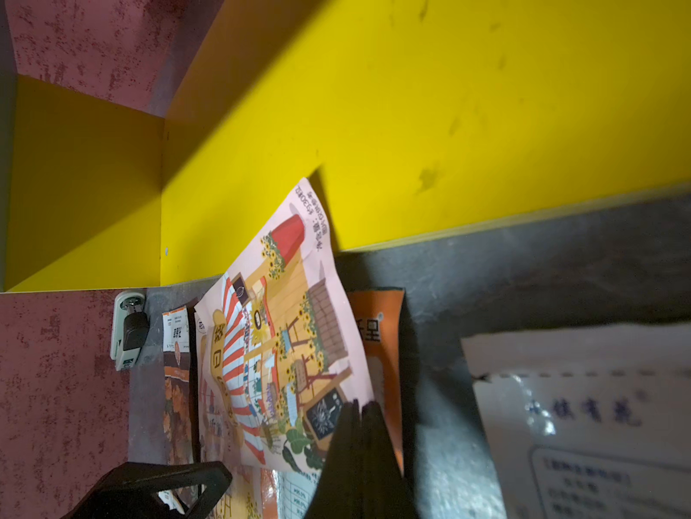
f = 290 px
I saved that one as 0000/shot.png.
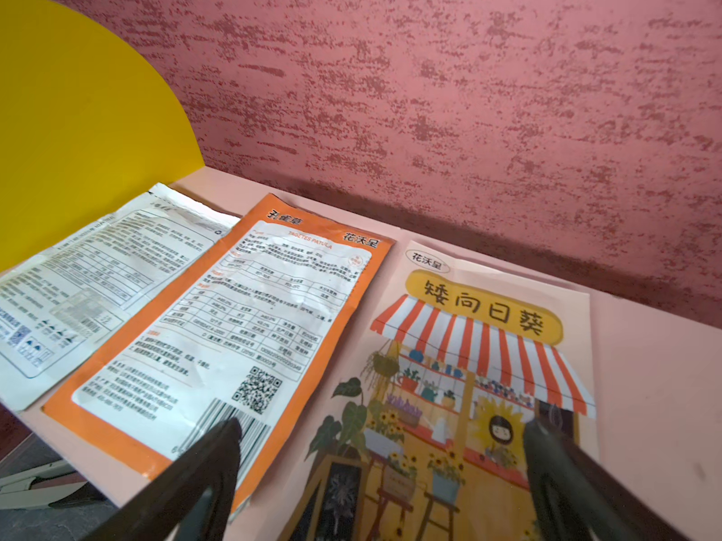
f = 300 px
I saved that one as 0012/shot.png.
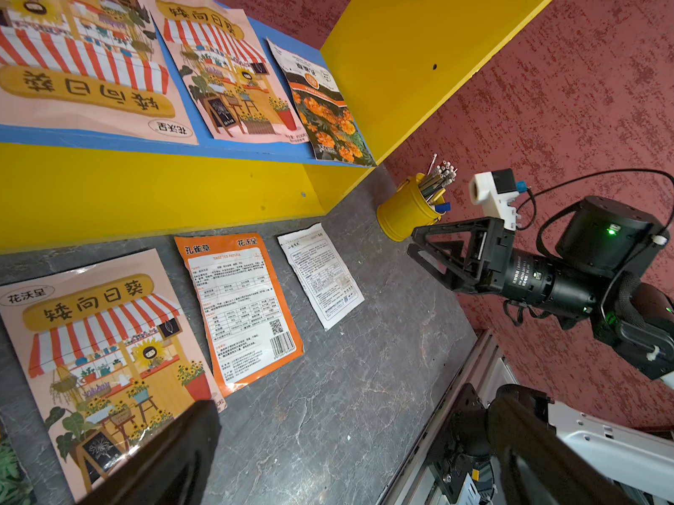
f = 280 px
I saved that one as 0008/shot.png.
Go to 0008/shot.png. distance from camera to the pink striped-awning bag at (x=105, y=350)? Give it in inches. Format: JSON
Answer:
{"answer_in": 10.3}
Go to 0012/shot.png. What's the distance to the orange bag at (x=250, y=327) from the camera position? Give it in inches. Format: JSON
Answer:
{"answer_in": 6.5}
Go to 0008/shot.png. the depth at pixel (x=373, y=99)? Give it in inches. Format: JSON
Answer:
{"answer_in": 15.9}
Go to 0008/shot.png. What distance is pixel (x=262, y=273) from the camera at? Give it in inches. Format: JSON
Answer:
{"answer_in": 15.2}
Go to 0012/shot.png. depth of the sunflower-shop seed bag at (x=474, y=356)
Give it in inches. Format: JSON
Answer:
{"answer_in": 6.1}
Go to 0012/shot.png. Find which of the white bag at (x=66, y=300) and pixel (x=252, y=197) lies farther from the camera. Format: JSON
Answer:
{"answer": "pixel (x=252, y=197)"}
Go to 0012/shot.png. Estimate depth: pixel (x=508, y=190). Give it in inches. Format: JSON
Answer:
{"answer_in": 12.5}
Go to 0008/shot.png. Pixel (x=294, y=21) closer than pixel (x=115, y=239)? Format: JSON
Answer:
{"answer": false}
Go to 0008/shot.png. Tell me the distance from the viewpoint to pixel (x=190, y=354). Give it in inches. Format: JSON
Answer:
{"answer_in": 11.7}
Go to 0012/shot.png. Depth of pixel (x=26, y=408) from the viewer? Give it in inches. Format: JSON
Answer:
{"answer_in": 5.6}
